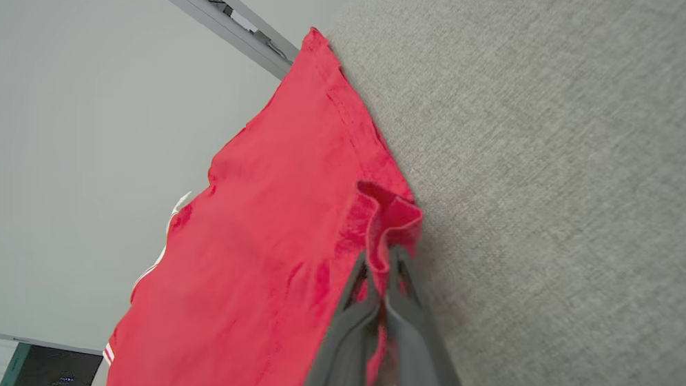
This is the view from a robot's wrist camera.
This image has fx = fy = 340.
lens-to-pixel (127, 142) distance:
67.7 cm
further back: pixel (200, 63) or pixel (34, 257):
pixel (34, 257)
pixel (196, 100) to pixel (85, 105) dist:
18.3 cm
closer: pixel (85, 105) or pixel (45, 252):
pixel (85, 105)
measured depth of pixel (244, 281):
19.7 cm
